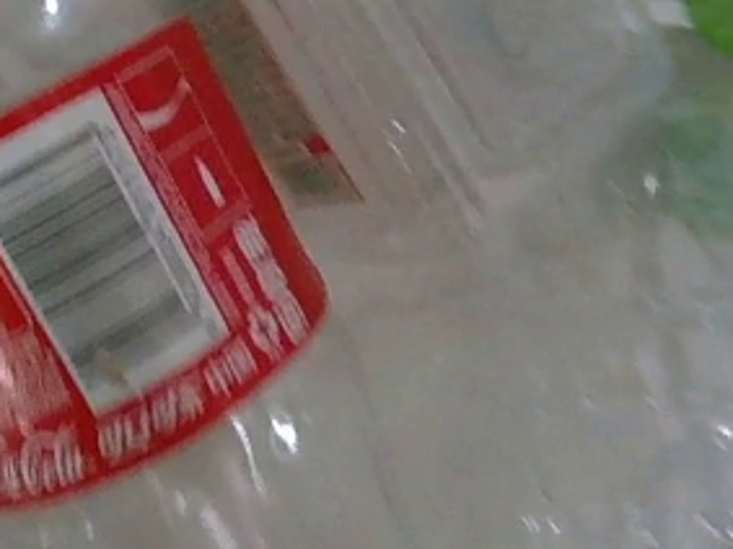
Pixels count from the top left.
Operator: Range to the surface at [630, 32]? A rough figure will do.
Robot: Depth: 20 cm.
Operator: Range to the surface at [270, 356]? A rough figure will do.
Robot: Depth: 13 cm.
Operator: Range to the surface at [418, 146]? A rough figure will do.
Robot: Depth: 16 cm.
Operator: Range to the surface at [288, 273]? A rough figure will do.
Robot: Depth: 13 cm.
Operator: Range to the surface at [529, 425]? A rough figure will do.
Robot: Depth: 23 cm.
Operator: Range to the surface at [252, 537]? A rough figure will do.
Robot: Depth: 20 cm.
